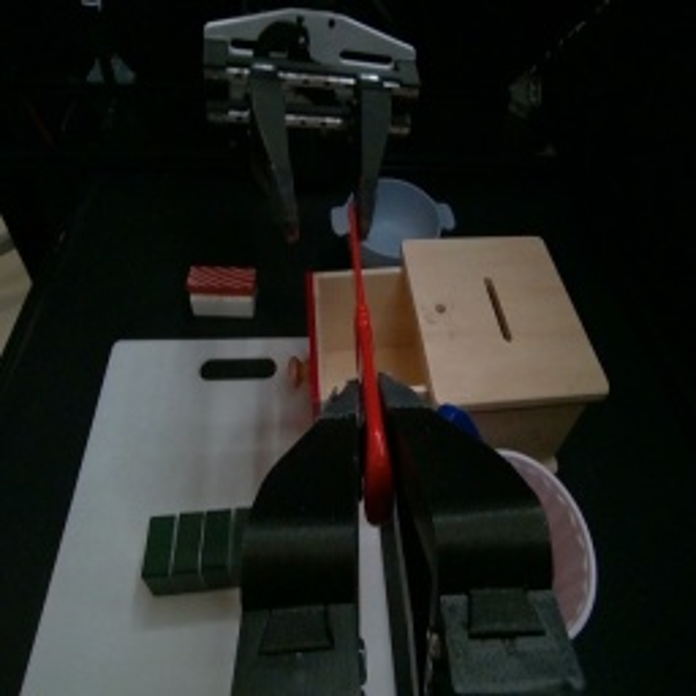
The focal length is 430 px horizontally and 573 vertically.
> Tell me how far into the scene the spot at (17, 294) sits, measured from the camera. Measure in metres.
Depth: 1.048m.
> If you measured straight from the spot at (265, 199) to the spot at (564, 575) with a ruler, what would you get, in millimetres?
approx 488mm
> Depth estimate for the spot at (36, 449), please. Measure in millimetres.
Roughly 390mm from the viewpoint.
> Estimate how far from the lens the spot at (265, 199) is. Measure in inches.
Somewhere near 23.5in.
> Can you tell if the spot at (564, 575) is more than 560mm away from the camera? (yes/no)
no
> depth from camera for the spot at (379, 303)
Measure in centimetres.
Roughly 42.0cm.
